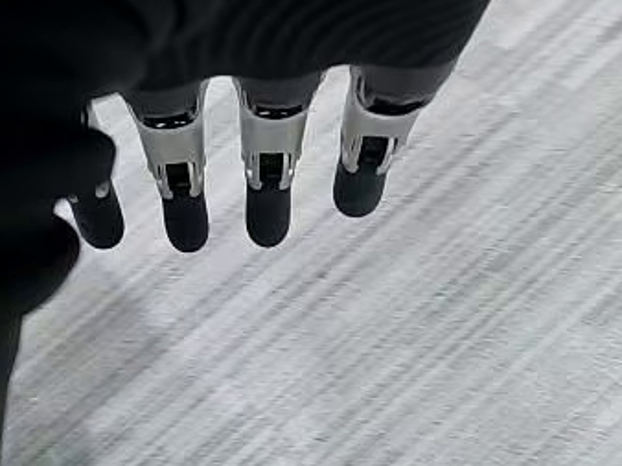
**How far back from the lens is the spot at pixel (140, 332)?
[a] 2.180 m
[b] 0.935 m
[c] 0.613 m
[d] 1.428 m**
c

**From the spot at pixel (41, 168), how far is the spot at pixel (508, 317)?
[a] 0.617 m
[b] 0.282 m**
a

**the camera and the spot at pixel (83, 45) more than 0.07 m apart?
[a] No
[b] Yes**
a

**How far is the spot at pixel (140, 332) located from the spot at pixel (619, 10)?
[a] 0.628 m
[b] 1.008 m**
a

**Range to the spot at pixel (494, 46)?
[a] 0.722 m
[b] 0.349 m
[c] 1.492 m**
a

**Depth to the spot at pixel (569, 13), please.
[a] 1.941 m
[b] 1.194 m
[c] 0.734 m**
c

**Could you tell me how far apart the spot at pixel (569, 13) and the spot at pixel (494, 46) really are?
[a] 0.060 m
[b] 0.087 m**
b

